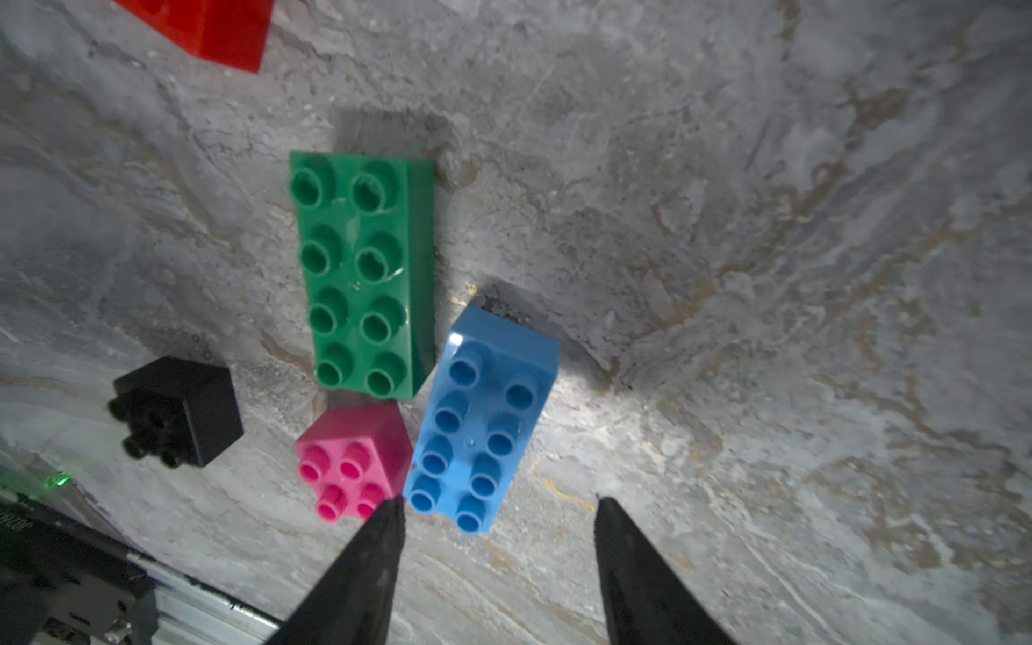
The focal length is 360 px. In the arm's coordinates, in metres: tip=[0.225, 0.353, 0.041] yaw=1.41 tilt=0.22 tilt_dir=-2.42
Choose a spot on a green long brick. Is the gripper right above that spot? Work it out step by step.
Green long brick: pixel (363, 200)
Going straight down, the gripper lands at: (511, 478)
Gap right in the image ≈ -0.036 m
Gap up in the image ≈ 0.075 m
Image right, in the arm's axes = (cos(yaw), sin(yaw)) = (cos(1.41), sin(1.41)) = (0.160, 0.987)
Image up, in the arm's axes = (-sin(yaw), cos(yaw)) = (-0.987, 0.160)
Move = gap right × image right + gap up × image up = -0.036 × (0.160, 0.987) + 0.075 × (-0.987, 0.160) = (-0.080, -0.024) m
New position = tip + move = (0.225, 0.353) + (-0.080, -0.024) = (0.145, 0.329) m
Length of the move = √((-0.080)² + (-0.024)²) = 0.084 m
Lined up (within 0.02 m)? 0.084 ≥ 0.02, so no
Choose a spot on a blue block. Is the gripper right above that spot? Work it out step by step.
Blue block: pixel (500, 361)
Going straight down, the gripper lands at: (511, 478)
Gap right in the image ≈ -0.004 m
Gap up in the image ≈ 0.037 m
Image right, in the arm's axes = (cos(yaw), sin(yaw)) = (cos(1.41), sin(1.41)) = (0.160, 0.987)
Image up, in the arm's axes = (-sin(yaw), cos(yaw)) = (-0.987, 0.160)
Move = gap right × image right + gap up × image up = -0.004 × (0.160, 0.987) + 0.037 × (-0.987, 0.160) = (-0.037, 0.002) m
New position = tip + move = (0.225, 0.353) + (-0.037, 0.002) = (0.188, 0.355) m
Length of the move = √((-0.037)² + 0.002²) = 0.037 m
Lined up (within 0.02 m)? 0.037 ≥ 0.02, so no
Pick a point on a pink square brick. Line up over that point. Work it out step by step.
Pink square brick: pixel (352, 451)
Going straight down, the gripper lands at: (511, 478)
Gap right in the image ≈ -0.052 m
Gap up in the image ≈ 0.002 m
Image right, in the arm's axes = (cos(yaw), sin(yaw)) = (cos(1.41), sin(1.41)) = (0.160, 0.987)
Image up, in the arm's axes = (-sin(yaw), cos(yaw)) = (-0.987, 0.160)
Move = gap right × image right + gap up × image up = -0.052 × (0.160, 0.987) + 0.002 × (-0.987, 0.160) = (-0.010, -0.051) m
New position = tip + move = (0.225, 0.353) + (-0.010, -0.051) = (0.215, 0.302) m
Length of the move = √((-0.010)² + (-0.051)²) = 0.052 m
Lined up already (within 0.02 m)? 0.052 ≥ 0.02, so no
